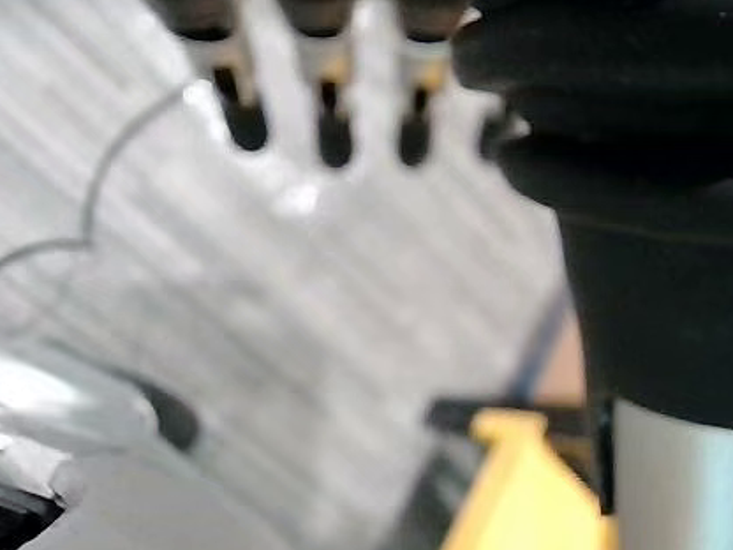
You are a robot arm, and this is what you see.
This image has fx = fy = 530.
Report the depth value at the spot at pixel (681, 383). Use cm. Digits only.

6.3

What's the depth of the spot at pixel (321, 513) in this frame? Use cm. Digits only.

63.8

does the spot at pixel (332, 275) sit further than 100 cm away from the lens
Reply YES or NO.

NO

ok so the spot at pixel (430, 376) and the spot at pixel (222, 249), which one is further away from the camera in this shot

spot at pixel (430, 376)

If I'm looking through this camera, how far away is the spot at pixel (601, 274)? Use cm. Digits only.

6.6

